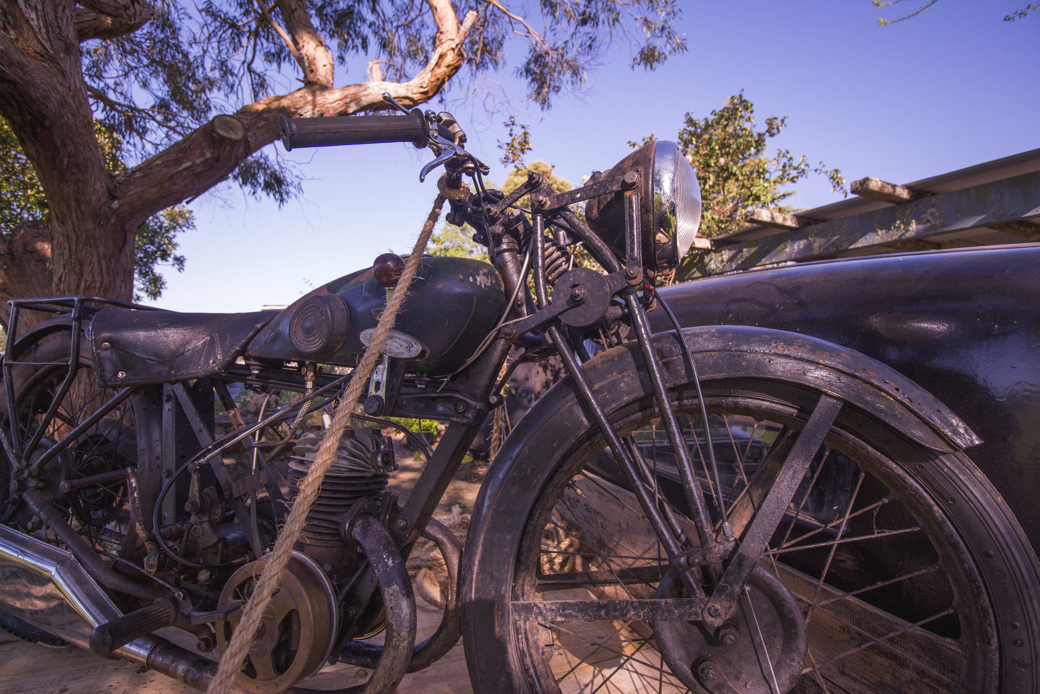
**How far is the tank badge nameplate @ (x=396, y=344) located from the fuel tank @ (x=422, y=314), in centimeters?**
6.8

**Estimate depth: the brake cable @ (x=703, y=409). Measure in centimeters.**
89.9

**Please tell me the depth of the fuel tank as seen from the camera. Measure in centimeters.**
105.7

**Say the depth of the tank badge nameplate. Measure in centimeters.**
102.7

**Checking: how far is the headlight glass lens @ (x=676, y=198) from my camera right now, in centimeters?**
96.0

**Need depth of point (x=854, y=324) from the camera. Measure in centimeters.**
117.6

**Find the distance between the exhaust pipe @ (x=447, y=620) and the camera. Measure in centimeters.**
107.1

**am i right that point (x=528, y=462) is further from camera than point (x=251, y=470)
Reply YES or NO.**
NO

